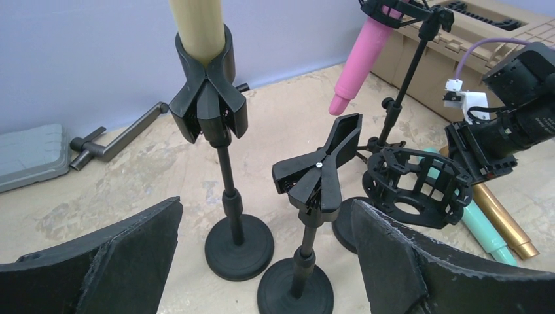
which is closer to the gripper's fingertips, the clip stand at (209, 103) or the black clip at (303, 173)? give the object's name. The black clip.
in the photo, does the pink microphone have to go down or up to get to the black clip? Down.
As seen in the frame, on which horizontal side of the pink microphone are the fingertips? Left.
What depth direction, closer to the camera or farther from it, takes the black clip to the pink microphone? Farther.
